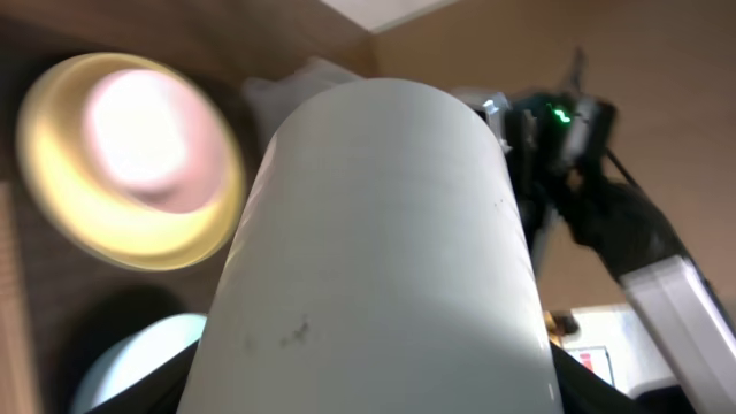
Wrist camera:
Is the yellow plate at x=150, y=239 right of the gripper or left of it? Left
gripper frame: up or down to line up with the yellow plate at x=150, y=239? Down
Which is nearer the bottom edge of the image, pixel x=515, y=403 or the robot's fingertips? Pixel x=515, y=403
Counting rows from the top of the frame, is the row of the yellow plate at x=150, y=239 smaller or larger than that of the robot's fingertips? Smaller
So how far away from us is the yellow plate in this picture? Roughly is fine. 32 centimeters
